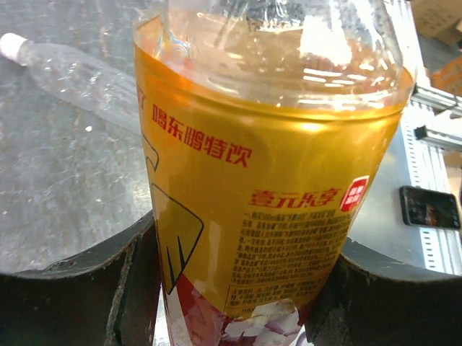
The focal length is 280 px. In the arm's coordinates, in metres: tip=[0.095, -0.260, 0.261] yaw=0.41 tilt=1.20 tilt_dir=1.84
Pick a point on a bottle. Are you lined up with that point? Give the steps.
Bottle: at (73, 76)
Where the gripper would land, going straight down: (231, 211)
Gap right in the picture ≈ -0.135 m
Gap up in the picture ≈ 0.196 m
Picture right, in the arm's axes = (cos(yaw), sin(yaw)) = (cos(0.41), sin(0.41)) = (0.917, 0.399)
Picture up, in the arm's axes = (-sin(yaw), cos(yaw)) = (-0.399, 0.917)
Move = gap right * picture right + gap up * picture up = -0.135 * (0.917, 0.399) + 0.196 * (-0.399, 0.917) = (-0.202, 0.126) m
Target = tip + move = (0.095, -0.260) + (-0.202, 0.126) = (-0.107, -0.134) m
Length of the move = sqrt((-0.202)^2 + 0.126^2) = 0.238 m
Lined up (within 0.02 m)? 0.238 >= 0.02, so no
